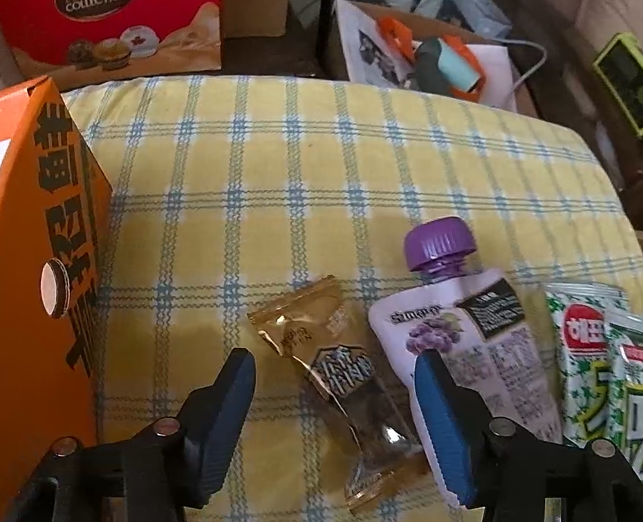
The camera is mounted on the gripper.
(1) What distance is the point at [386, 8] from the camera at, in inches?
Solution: The camera is 19.3 inches from the point at [386, 8].
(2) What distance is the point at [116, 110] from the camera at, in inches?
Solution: The camera is 6.9 inches from the point at [116, 110].
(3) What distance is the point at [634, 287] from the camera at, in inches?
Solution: The camera is 7.2 inches from the point at [634, 287].
